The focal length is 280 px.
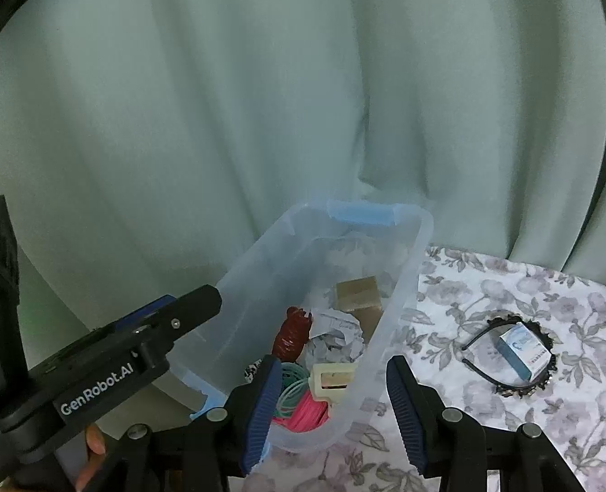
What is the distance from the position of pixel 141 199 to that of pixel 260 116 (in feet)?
0.680

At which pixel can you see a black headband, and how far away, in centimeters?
[485,331], 31.6 centimeters

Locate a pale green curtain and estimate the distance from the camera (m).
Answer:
(279, 104), 0.366 m

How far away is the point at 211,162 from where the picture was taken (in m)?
0.351

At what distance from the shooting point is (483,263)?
0.410 metres

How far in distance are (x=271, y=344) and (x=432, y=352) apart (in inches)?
8.94

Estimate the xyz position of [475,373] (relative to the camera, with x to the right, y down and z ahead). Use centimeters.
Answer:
(21.9, 15.7, 27.8)

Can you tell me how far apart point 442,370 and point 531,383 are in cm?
12.8

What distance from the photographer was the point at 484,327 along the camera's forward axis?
0.325 metres

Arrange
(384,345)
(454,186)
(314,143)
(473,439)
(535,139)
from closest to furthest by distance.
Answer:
(473,439) < (384,345) < (535,139) < (454,186) < (314,143)

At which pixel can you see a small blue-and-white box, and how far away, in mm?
(523, 350), 251 mm

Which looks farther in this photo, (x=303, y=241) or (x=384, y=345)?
(x=303, y=241)

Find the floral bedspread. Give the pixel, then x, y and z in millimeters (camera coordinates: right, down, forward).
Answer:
(462,276), at (265, 44, 411)

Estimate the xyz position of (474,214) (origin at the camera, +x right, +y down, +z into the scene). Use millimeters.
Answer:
(271, -60, 385)

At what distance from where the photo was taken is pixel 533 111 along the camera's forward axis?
0.792 ft

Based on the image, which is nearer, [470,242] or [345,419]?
[345,419]

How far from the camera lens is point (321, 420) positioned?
227 mm

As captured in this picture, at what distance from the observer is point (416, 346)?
1.120 ft

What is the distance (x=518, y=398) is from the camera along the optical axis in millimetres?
226

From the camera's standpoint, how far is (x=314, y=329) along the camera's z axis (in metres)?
0.302
